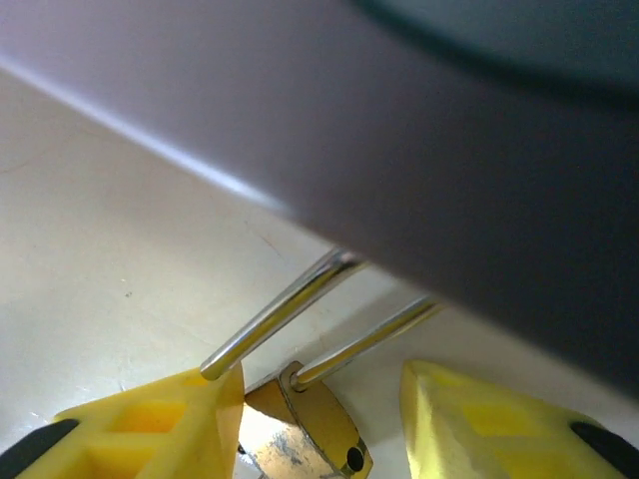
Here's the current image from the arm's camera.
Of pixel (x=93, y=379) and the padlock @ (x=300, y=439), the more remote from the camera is pixel (x=93, y=379).
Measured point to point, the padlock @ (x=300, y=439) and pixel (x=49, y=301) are 10.2cm apart.
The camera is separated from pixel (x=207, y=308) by 11.2cm.
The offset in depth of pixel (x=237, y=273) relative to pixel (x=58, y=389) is -3.1cm.
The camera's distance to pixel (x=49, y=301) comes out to 13.4cm.
